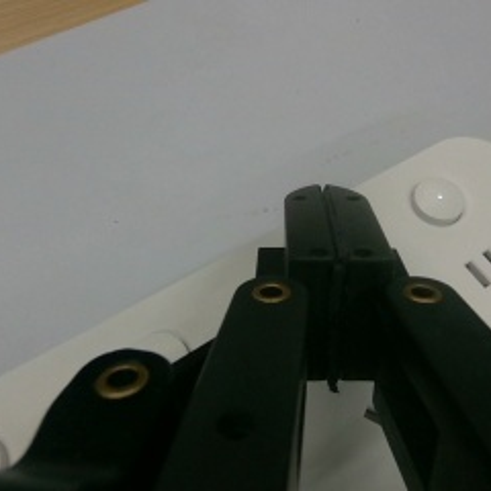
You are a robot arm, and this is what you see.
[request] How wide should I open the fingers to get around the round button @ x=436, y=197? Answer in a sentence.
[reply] That'd be about 1.5 cm.
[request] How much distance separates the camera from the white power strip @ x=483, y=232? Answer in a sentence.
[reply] I'd estimate 12.2 cm.
